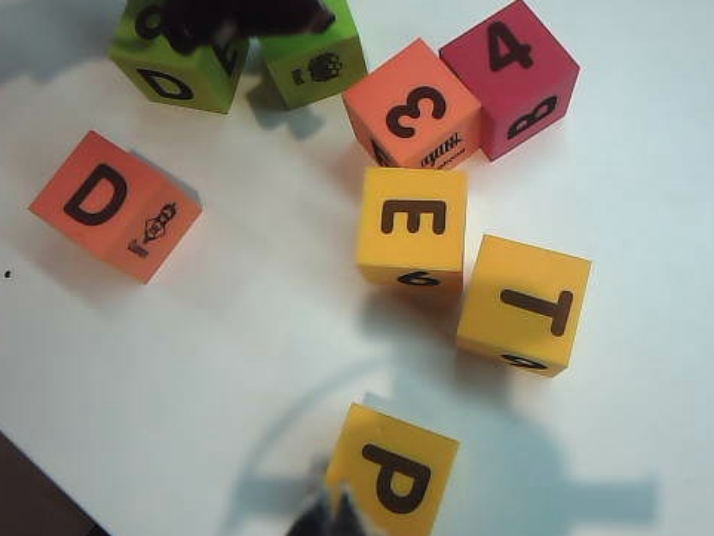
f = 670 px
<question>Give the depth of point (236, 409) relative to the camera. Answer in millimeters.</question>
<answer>359 millimeters.</answer>
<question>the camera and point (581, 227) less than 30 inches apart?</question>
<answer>Yes.</answer>
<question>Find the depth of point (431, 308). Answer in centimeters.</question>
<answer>35.9 centimeters.</answer>
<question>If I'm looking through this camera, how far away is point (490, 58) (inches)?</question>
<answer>13.2 inches.</answer>
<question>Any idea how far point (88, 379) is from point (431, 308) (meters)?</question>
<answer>0.188 meters.</answer>
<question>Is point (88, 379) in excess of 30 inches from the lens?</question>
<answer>No.</answer>
